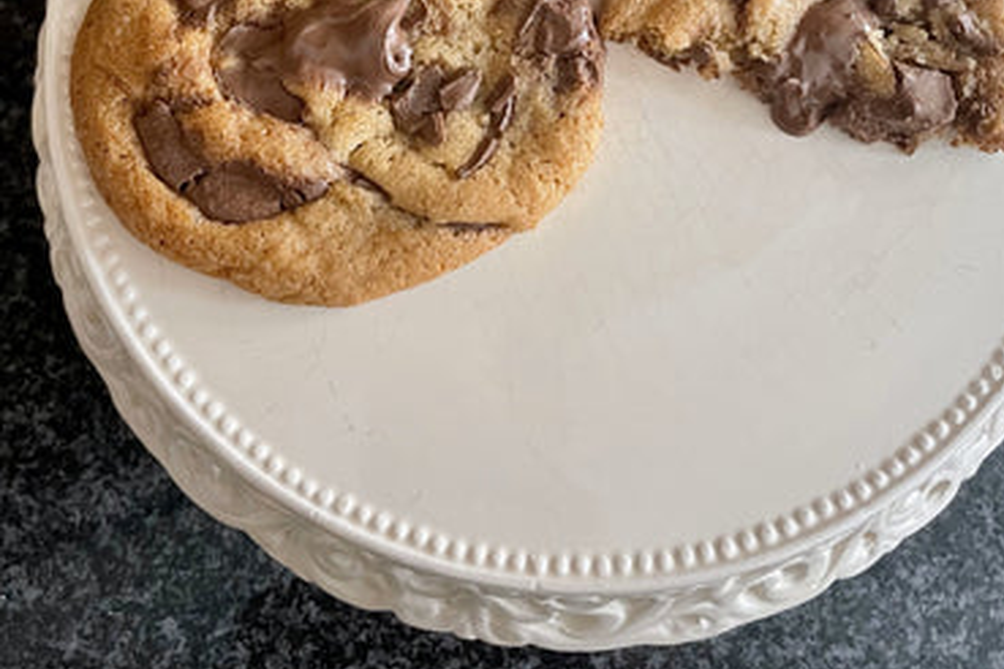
Query: Estimate how far from the lens the spot at 629,72 is. Measure in cm. A rough figure will do.
Result: approximately 49 centimetres
Query: Give the depth of the cracked chocolate cookie @ 338,69 relative to the camera. Measure in cm. A rough figure will do.
Result: approximately 47 centimetres
Query: How far away does the chocolate chunk @ 319,50 sit from the point where this was shot? Measure in cm. A rough figure will do.
Result: approximately 47 centimetres
Query: Estimate the distance between the camera and the spot at 695,547. Measure in cm. A rough figure will do.
Result: approximately 46 centimetres
